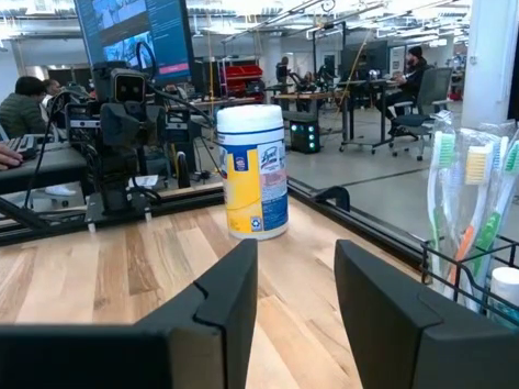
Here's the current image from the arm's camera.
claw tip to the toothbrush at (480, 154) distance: 0.22 metres
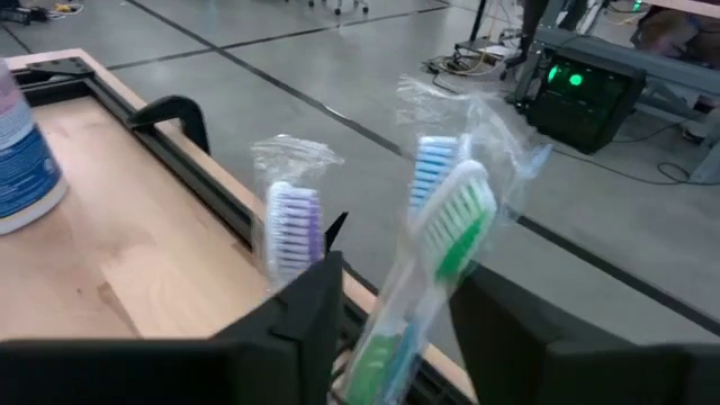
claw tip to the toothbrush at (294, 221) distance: 0.03 metres
